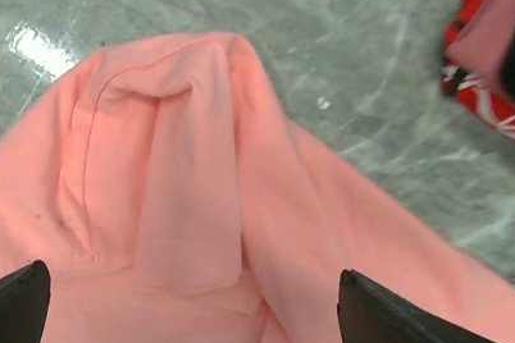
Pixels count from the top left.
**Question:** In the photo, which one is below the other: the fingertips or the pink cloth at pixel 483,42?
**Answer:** the fingertips

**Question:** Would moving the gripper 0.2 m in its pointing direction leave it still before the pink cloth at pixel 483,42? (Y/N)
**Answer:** N

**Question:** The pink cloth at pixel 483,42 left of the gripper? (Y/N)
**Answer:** N

